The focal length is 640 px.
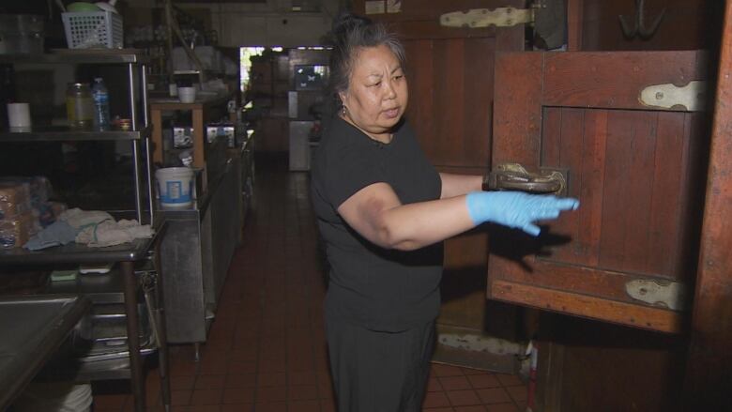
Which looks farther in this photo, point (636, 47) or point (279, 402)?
point (279, 402)

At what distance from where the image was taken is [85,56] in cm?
264

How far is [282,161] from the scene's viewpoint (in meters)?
11.3

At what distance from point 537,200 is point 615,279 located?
36 cm

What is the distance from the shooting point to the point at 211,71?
766 cm

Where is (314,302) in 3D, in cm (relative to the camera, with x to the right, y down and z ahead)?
(-36, 68, 452)

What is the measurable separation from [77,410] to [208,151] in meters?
2.24

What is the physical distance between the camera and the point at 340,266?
6.40 feet

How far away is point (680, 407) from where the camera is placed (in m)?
1.44

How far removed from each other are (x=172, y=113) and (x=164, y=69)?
5.59ft

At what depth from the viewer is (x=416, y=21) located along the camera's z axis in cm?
323

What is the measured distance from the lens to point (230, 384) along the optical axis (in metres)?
3.34

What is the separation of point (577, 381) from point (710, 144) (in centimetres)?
148

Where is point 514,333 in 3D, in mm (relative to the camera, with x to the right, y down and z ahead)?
(790, 678, 3387)

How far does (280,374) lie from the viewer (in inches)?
136

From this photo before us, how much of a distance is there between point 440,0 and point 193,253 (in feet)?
5.99

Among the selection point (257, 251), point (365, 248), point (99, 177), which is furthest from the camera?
point (257, 251)

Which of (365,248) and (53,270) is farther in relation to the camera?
(53,270)

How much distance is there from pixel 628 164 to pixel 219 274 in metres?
3.08

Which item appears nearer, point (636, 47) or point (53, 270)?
point (636, 47)

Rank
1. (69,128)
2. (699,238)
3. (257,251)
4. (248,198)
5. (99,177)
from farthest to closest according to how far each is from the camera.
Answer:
(248,198), (257,251), (99,177), (69,128), (699,238)

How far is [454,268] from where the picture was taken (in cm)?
343

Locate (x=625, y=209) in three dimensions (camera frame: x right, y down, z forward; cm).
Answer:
(66, 1, 161)
